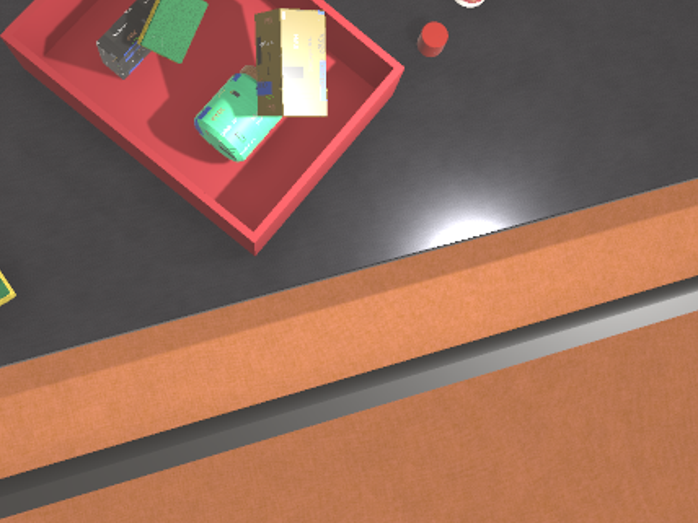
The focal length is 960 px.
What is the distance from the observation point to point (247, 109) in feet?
4.08

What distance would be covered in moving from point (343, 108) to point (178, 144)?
0.23 metres

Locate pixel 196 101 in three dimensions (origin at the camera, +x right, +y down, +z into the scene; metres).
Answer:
(-0.208, -0.219, 1.322)

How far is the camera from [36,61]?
1.19 m

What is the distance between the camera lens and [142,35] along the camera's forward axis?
1222mm

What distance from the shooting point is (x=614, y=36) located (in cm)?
139.6

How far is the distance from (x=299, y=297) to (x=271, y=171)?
0.84 meters

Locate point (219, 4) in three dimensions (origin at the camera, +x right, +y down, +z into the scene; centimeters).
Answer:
(-18.0, -36.0, 134.3)

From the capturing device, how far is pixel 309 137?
1.33 m

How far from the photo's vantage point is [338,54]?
133.5cm

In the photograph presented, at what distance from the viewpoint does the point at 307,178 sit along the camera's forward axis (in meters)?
1.20

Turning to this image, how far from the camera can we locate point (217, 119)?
123.7 cm

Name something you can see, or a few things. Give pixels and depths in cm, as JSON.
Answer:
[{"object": "jar", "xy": [235, 118], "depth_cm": 123.9}]
